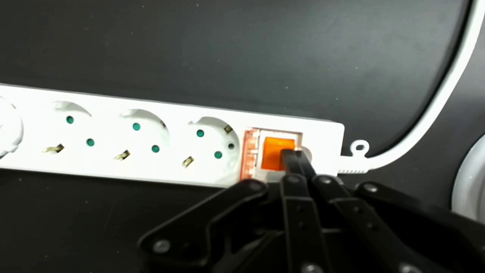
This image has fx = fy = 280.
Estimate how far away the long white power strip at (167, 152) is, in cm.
18.2
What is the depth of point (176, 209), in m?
0.215
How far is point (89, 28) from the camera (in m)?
0.195
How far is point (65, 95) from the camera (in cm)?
16.8
